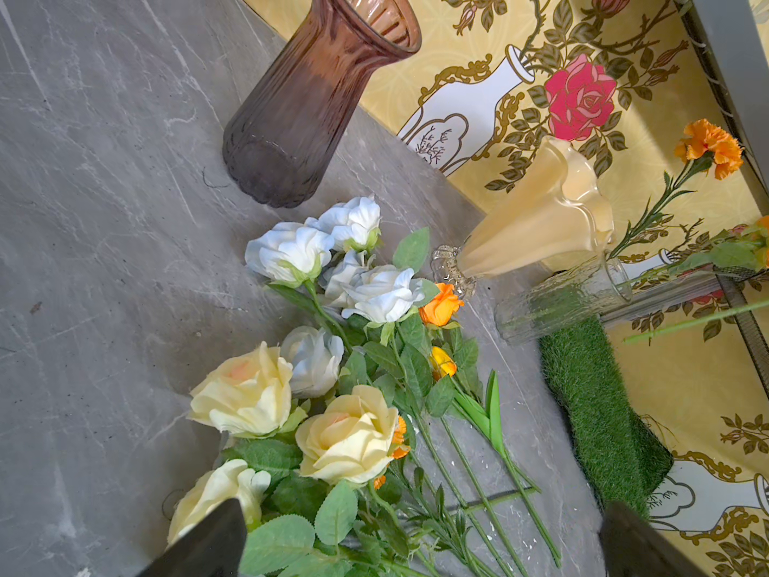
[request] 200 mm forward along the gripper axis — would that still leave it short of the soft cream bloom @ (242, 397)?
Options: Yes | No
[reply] No
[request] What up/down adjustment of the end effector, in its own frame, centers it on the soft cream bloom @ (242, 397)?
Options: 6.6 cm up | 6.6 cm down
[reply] 6.6 cm down
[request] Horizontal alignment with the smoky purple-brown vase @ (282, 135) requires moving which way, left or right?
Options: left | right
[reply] left
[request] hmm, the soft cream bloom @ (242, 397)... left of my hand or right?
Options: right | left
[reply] left
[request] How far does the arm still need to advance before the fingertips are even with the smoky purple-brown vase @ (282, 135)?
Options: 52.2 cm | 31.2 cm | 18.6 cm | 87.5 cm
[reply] 31.2 cm
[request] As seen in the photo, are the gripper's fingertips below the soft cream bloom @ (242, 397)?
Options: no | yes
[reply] yes
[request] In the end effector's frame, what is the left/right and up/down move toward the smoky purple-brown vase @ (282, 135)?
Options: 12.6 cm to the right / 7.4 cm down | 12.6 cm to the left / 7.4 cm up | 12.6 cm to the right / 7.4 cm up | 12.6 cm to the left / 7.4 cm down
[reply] 12.6 cm to the left / 7.4 cm up
